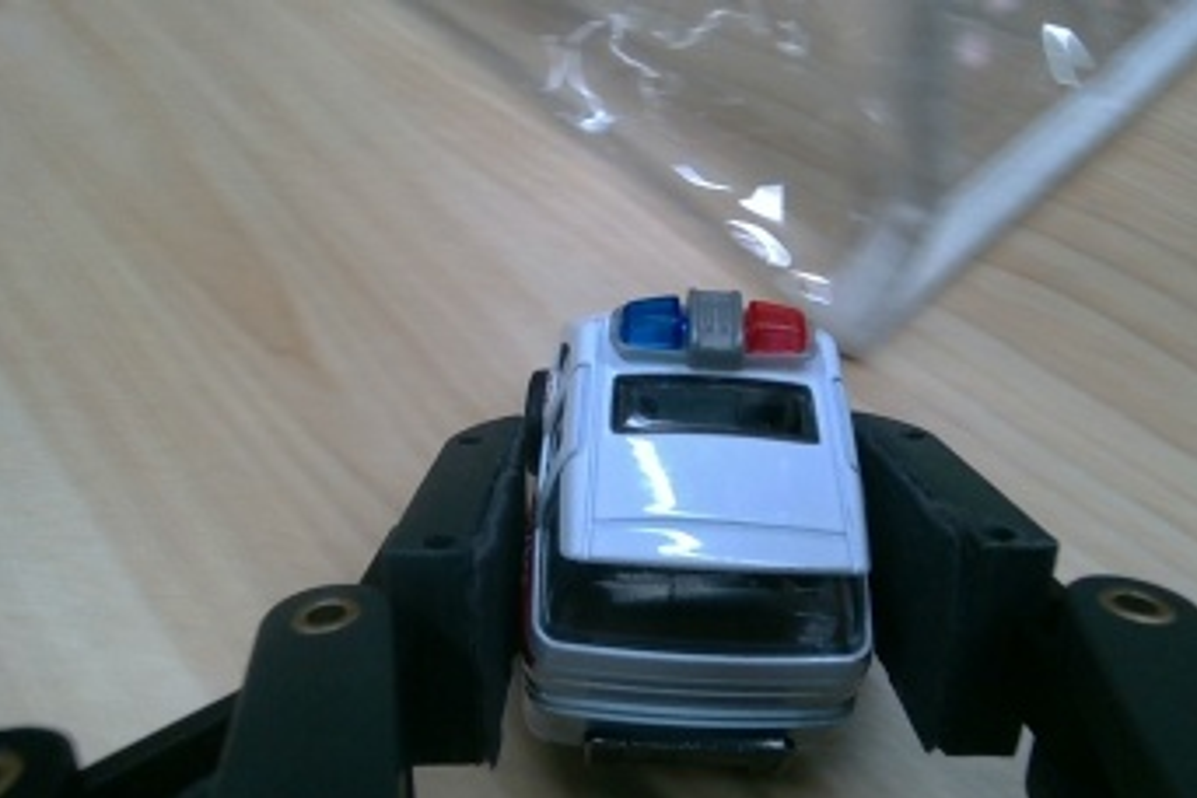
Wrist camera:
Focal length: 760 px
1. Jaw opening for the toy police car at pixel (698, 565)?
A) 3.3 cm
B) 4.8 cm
A
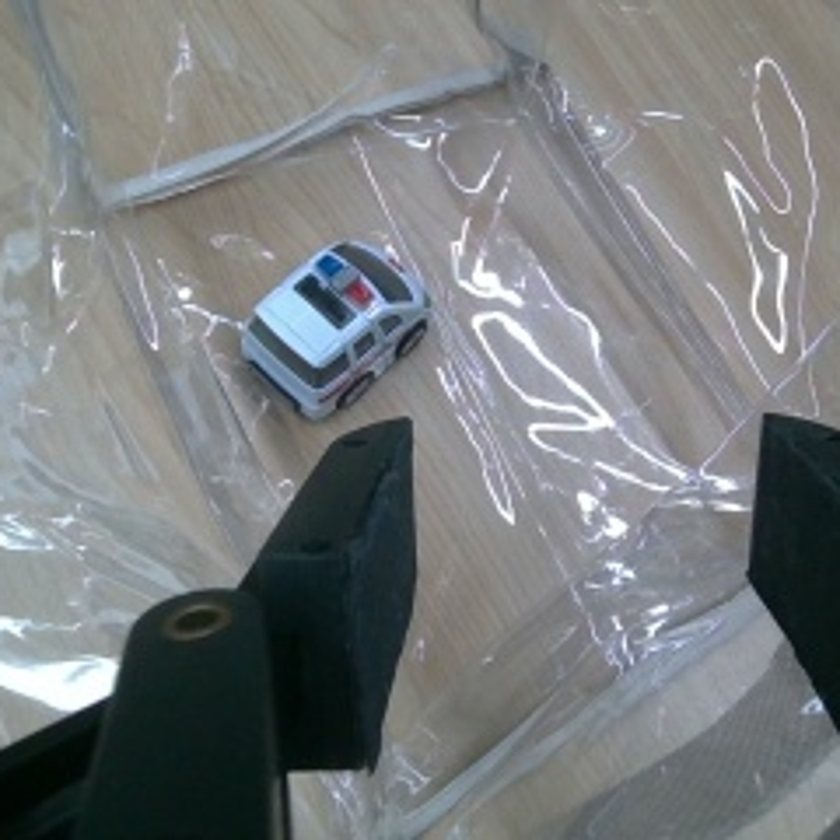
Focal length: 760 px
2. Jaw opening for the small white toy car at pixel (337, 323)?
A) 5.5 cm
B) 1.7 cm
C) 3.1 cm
A
